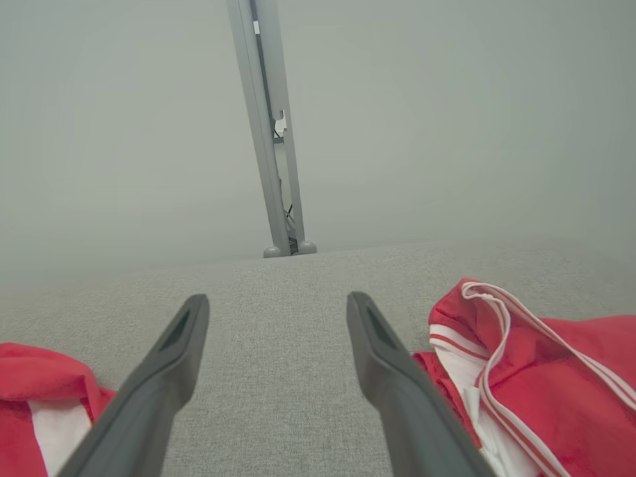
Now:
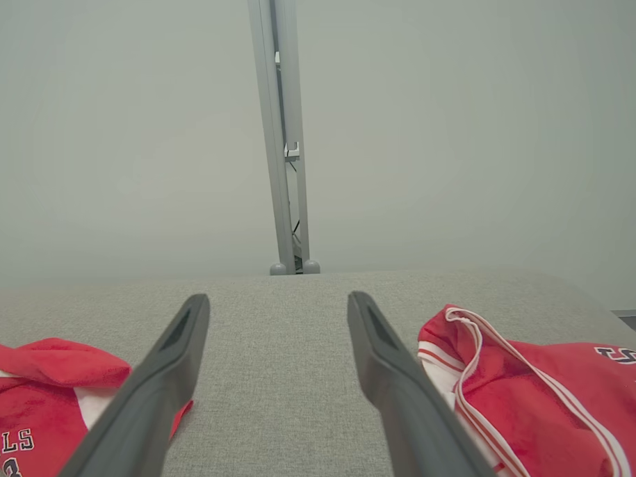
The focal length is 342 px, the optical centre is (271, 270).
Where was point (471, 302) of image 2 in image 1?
[487, 275]
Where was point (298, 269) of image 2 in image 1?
[293, 251]
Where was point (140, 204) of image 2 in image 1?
[119, 191]
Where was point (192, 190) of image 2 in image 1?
[174, 172]
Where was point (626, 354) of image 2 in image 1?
out of view
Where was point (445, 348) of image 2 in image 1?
[463, 331]
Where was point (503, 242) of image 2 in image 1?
[512, 209]
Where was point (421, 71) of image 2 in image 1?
[416, 21]
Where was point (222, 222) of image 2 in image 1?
[209, 205]
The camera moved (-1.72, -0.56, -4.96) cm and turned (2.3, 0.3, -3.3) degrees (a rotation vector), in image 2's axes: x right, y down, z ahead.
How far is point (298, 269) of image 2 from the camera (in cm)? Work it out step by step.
Same point in image 1: (293, 251)
Lens distortion: small
With the camera's turn undone = (293, 251) rotated by (-2.3, -0.3, 3.3) degrees = (292, 266)
Parallax in x = 292 − 298 = -6 px, too small to triangulate
Depth by eye ≈ 83.1 cm
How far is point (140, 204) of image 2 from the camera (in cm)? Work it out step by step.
Same point in image 1: (119, 191)
Lens distortion: small
With the camera's turn undone = (119, 191) rotated by (-2.3, -0.3, 3.3) degrees = (123, 197)
Parallax in x = 123 − 140 = -17 px
Pixels from centre = 123 − 271 = -148 px
Depth = (focal length × move right − pixels from centre × move ahead) ÷ parallax = (342 × (-1.72) − (-148) × (-4.96)) ÷ (-17) = (-588.24 − 734.08) ÷ (-17) = -1322.32 ÷ (-17) = 77.8 cm
